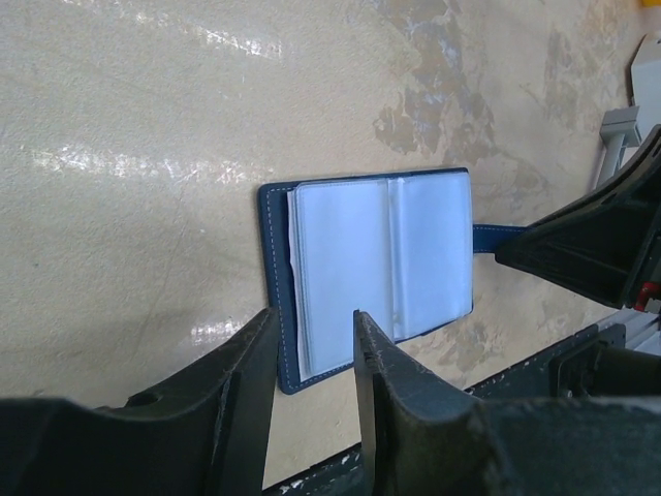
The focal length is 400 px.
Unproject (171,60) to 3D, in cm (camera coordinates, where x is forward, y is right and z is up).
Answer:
(15.5, -6.4, 7.4)

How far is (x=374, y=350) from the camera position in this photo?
0.331 ft

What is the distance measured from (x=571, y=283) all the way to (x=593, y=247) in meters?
0.027

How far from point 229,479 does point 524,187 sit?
332 millimetres

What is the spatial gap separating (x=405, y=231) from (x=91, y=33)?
0.169 m

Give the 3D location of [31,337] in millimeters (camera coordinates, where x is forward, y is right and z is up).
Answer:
(134, -103, -29)

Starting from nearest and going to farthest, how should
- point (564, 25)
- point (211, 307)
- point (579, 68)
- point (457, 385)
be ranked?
point (211, 307) < point (457, 385) < point (564, 25) < point (579, 68)

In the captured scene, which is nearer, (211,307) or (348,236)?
(211,307)

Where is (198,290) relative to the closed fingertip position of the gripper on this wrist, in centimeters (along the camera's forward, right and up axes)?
(2.1, -5.0, 0.8)

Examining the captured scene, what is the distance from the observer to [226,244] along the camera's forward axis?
0.576ft

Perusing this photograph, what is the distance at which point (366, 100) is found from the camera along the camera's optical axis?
0.720ft

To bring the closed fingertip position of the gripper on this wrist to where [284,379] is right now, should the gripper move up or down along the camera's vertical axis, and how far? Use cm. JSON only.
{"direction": "down", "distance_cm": 3.8}

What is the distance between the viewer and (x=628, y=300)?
0.769 feet

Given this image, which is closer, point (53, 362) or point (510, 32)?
point (53, 362)

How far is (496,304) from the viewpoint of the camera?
32.5cm

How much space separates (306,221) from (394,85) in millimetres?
104

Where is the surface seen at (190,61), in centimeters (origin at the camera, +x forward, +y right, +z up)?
(16.0, -5.9, 7.6)

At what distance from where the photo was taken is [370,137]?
0.224m

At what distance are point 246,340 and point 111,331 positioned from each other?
73 mm

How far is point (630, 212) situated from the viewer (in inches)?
8.83

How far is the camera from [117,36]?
14.3 centimetres

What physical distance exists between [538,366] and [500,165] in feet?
0.648

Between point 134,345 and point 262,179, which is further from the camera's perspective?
point 262,179

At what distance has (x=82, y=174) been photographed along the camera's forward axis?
0.458 ft

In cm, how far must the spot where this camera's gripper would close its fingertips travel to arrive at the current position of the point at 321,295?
5.2

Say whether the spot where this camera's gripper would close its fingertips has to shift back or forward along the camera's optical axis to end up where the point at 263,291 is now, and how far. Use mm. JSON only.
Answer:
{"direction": "forward", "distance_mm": 41}

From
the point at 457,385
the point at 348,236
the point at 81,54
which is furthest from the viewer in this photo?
the point at 457,385
